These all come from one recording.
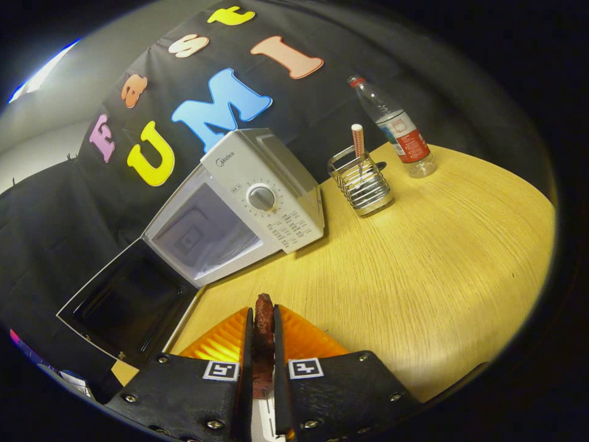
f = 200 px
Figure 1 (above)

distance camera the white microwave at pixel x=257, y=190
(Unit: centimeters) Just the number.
29.0
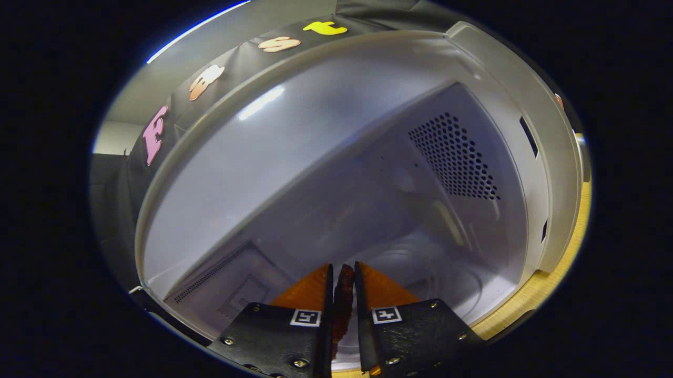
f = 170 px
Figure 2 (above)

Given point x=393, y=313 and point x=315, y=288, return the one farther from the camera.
point x=315, y=288
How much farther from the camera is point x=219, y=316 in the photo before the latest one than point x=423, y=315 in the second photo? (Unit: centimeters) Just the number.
25.6
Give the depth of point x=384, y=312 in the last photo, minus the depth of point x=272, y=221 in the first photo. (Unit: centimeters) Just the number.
-25.5
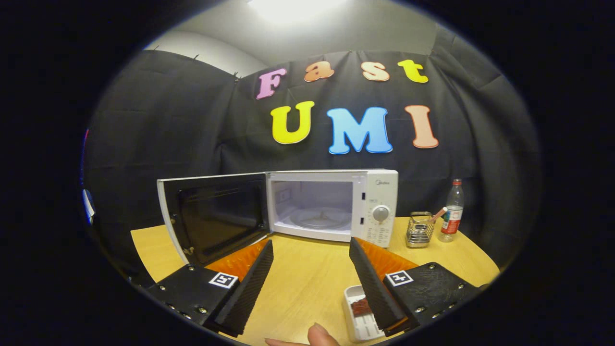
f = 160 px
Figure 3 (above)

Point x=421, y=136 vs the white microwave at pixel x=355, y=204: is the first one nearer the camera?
No
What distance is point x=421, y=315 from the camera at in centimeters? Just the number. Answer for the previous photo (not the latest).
5.5
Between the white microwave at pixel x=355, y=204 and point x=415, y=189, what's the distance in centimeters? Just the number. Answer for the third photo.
52.5
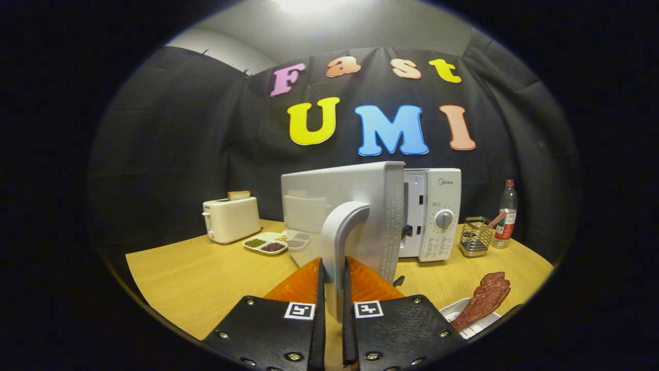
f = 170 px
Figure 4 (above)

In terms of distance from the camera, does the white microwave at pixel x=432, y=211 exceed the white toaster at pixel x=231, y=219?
No
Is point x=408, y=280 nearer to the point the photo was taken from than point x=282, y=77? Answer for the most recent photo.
Yes
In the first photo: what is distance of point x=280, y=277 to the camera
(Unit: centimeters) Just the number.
31.6
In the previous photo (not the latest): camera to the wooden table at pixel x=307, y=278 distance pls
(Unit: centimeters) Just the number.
26.3
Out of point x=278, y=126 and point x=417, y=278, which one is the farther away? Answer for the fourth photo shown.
point x=278, y=126
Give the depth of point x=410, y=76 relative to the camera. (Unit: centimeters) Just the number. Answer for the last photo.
68.5
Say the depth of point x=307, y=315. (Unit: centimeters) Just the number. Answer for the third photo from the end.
6.1
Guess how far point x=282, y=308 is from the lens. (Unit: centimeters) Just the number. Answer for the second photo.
6.4
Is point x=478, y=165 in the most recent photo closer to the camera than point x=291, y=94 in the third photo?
Yes
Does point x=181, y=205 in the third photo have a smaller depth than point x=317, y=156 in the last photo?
Yes
